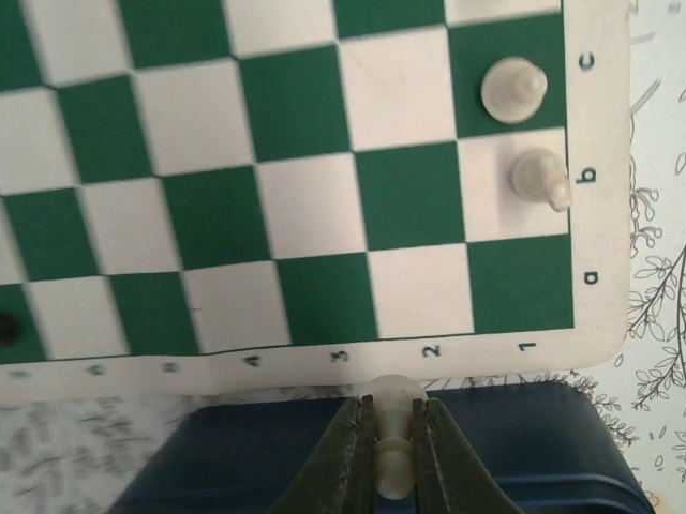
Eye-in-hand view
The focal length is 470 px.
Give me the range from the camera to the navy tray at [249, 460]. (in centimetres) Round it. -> approximately 17 centimetres
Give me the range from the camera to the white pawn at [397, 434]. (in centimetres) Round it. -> approximately 9 centimetres
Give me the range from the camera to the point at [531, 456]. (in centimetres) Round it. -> approximately 14 centimetres
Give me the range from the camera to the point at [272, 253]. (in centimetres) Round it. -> approximately 18 centimetres
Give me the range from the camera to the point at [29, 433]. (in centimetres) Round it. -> approximately 23 centimetres
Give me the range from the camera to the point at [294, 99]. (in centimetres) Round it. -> approximately 17 centimetres
